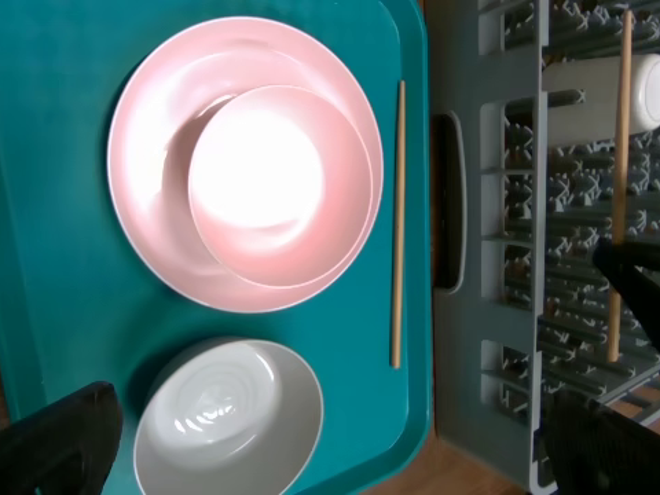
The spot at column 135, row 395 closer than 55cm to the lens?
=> yes
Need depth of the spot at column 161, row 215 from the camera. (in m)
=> 0.271
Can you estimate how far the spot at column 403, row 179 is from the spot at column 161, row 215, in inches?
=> 7.5
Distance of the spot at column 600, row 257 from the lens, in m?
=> 0.305
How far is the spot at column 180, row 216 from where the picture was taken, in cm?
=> 27.7
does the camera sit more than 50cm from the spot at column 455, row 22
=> no
